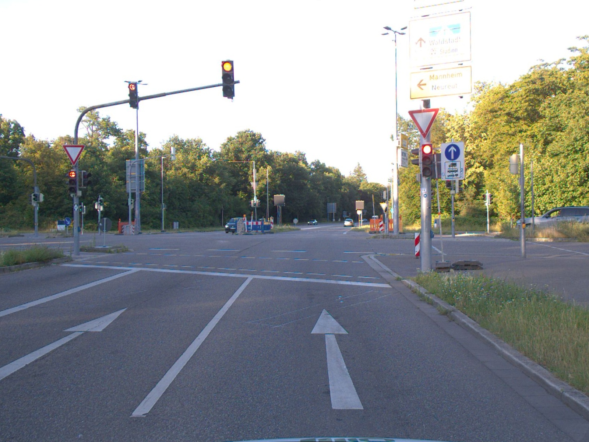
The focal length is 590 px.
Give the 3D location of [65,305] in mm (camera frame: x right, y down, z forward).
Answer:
(-3814, 1335, 10064)

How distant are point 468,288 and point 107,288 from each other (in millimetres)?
7115

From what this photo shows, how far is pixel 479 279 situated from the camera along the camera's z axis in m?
12.0

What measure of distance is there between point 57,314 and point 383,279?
24.3 ft

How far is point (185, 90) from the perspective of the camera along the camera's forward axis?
20.7 meters

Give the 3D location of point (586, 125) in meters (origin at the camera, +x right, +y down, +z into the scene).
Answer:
(24.28, -7.58, 48.43)

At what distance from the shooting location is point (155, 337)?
7.42 meters

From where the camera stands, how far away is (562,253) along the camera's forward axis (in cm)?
2036

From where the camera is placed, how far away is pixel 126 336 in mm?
7492

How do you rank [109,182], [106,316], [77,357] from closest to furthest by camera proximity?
[77,357] → [106,316] → [109,182]

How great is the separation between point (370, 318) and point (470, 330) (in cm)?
152

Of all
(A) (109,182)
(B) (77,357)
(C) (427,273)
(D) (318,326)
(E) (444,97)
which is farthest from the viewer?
(A) (109,182)

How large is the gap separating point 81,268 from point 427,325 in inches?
462

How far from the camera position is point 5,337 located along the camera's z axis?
752 cm

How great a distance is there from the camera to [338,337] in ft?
24.4

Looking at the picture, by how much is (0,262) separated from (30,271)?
0.77 metres

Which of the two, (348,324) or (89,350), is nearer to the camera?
(89,350)

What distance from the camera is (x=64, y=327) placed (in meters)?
8.07

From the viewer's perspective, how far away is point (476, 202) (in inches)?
2328

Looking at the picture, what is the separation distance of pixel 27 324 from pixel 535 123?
188 ft

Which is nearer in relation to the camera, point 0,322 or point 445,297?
point 0,322

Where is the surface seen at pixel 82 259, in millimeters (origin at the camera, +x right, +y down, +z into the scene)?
(-7357, 1263, 20954)

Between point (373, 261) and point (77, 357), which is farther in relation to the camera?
point (373, 261)
